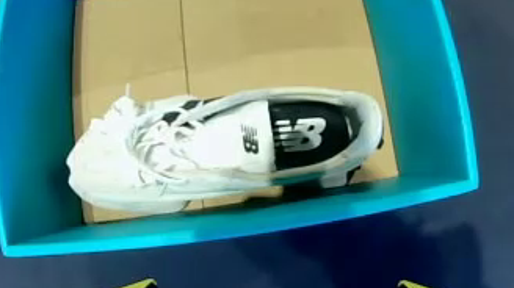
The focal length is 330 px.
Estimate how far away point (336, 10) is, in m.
0.344
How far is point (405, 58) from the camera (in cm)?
28.1
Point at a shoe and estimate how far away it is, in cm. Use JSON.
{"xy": [165, 154], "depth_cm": 24.6}
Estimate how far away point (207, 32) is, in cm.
33.7
